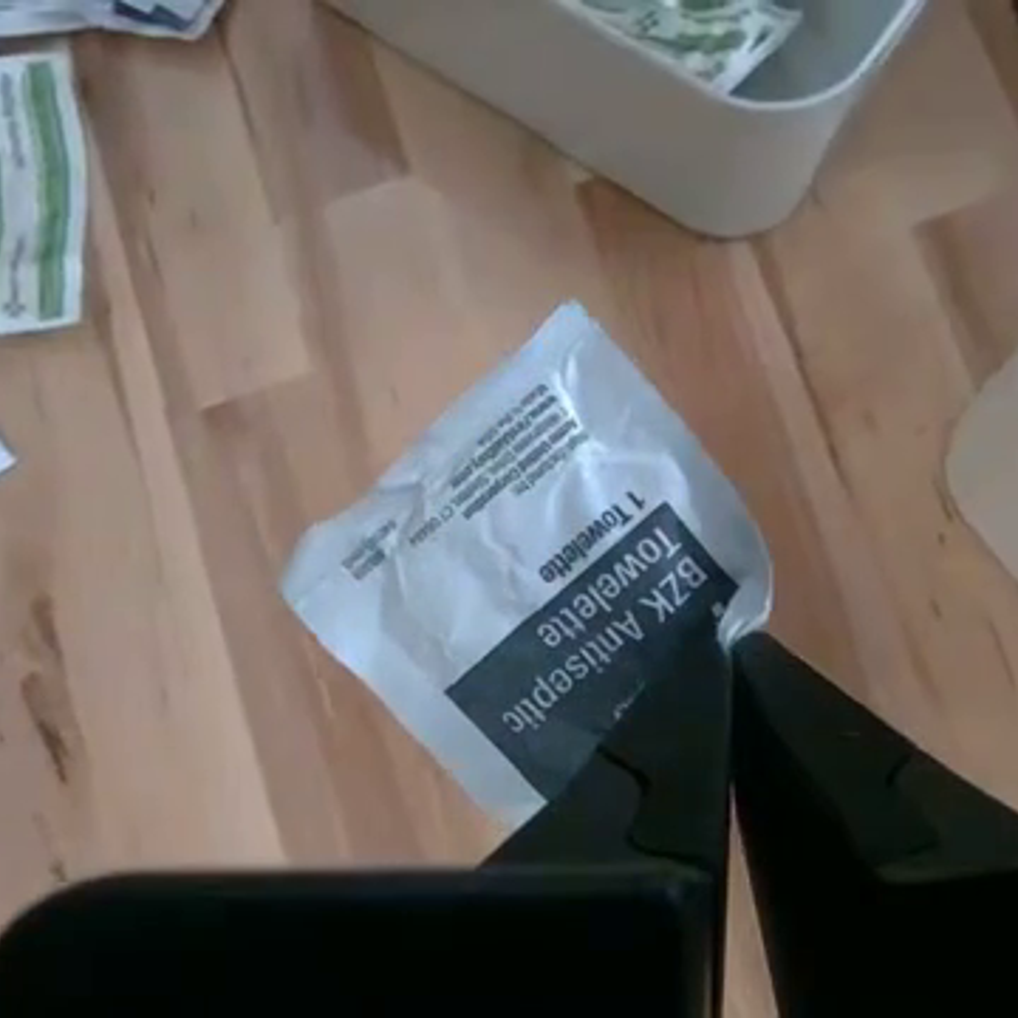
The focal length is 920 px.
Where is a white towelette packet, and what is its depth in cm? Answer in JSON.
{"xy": [530, 575], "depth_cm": 11.8}
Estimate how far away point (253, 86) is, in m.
0.275
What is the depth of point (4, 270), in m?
0.264
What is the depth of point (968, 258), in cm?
26.8
